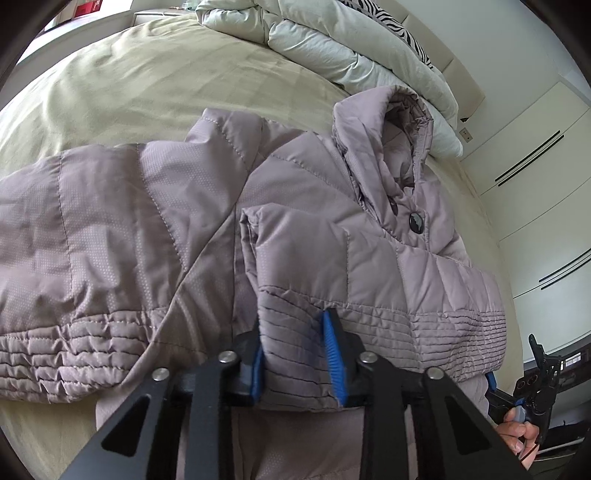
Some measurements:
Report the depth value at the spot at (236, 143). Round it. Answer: about 15 centimetres
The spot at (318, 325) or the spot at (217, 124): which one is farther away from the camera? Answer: the spot at (217, 124)
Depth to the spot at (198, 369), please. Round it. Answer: about 7 centimetres
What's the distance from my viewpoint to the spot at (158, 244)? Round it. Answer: about 10 centimetres
